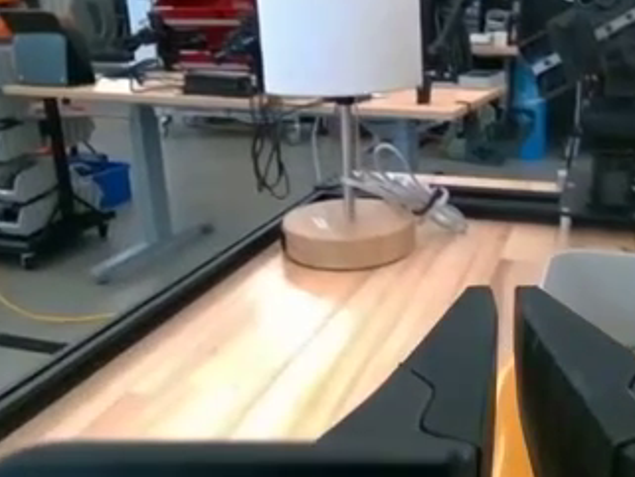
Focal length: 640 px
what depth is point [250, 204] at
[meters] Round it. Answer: 3.52 meters or so.
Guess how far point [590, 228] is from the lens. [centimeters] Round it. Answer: The camera is 70 centimeters from point [590, 228].
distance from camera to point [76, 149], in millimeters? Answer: The depth is 3402 millimeters.
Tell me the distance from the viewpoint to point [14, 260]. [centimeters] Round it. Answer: Point [14, 260] sits about 306 centimeters away.
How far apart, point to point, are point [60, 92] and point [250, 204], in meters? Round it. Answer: 1.20 meters or so.
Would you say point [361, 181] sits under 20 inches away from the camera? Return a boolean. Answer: False
